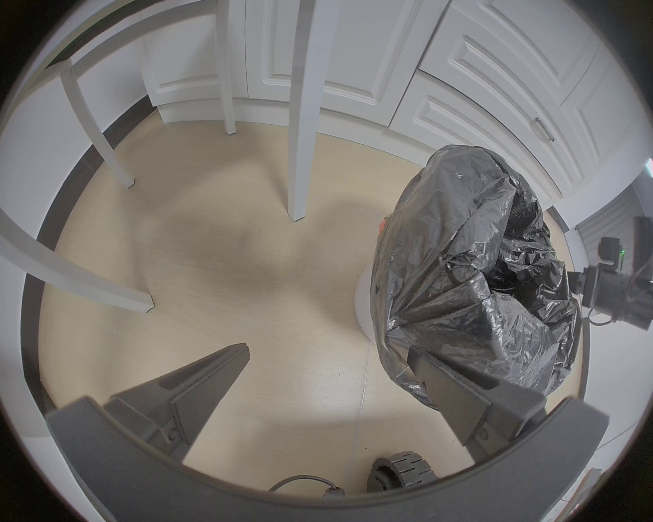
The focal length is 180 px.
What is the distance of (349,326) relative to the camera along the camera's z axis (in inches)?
11.21

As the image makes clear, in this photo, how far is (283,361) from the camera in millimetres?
247

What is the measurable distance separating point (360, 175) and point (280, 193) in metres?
0.209

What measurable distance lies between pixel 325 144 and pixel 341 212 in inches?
9.63

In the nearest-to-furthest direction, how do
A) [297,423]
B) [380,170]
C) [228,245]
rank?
[297,423], [228,245], [380,170]

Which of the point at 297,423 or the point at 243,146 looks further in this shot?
the point at 243,146

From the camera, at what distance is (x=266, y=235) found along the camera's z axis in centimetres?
31.3

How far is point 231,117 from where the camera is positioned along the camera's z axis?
1.223 ft

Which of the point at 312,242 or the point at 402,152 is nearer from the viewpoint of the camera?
the point at 312,242

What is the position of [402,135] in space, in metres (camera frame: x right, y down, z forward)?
(0.222, -0.367, 0.420)

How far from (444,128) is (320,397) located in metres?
0.683

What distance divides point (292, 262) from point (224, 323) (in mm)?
153

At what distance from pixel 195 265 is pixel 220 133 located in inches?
16.59

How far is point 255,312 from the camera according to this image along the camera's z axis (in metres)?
0.265

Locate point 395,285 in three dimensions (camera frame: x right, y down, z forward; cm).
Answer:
(4.2, 1.4, 10.2)

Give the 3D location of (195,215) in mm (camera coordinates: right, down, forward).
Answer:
(-263, -93, 300)

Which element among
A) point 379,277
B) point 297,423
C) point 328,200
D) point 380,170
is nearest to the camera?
point 379,277

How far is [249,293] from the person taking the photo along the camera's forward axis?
0.273 meters

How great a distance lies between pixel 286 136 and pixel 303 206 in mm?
300

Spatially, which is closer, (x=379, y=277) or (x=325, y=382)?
(x=379, y=277)

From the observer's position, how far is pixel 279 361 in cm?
24.6

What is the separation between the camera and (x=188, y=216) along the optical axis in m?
0.297

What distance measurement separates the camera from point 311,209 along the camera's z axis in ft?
1.149
